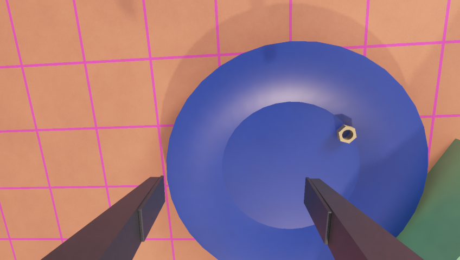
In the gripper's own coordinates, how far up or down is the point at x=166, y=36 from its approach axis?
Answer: up: 3 inches
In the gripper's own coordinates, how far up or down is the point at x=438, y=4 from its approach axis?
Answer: up: 4 inches
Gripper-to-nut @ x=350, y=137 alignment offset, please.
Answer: right: 3 inches, then up: 1 inch
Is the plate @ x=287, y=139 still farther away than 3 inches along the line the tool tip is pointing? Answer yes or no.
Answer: no
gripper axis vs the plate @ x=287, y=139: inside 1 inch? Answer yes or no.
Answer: no
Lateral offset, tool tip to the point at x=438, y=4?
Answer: right: 5 inches
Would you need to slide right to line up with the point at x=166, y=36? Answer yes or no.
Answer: no
